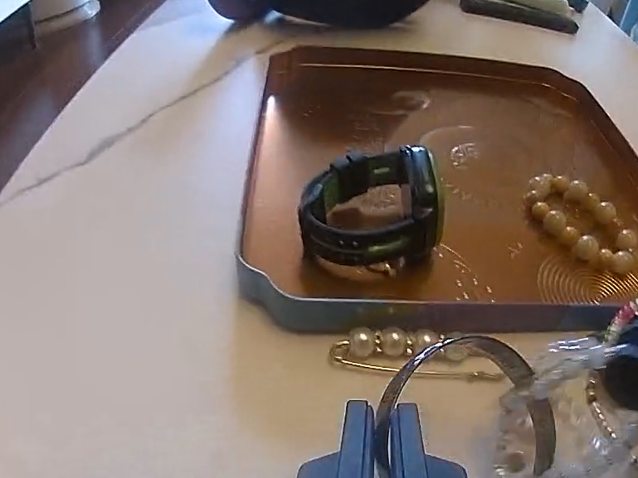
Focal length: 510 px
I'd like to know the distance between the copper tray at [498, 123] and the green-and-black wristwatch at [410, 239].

Taking depth into account, the copper tray at [498, 123] and the green-and-black wristwatch at [410, 239] are 17.2 centimeters apart.

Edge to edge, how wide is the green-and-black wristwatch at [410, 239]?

To grasp the green-and-black wristwatch at [410, 239], the gripper must open about 6.3 centimeters.

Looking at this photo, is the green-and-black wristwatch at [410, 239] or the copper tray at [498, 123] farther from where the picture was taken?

Given the green-and-black wristwatch at [410, 239] and the copper tray at [498, 123], the farther one from the lens is the copper tray.

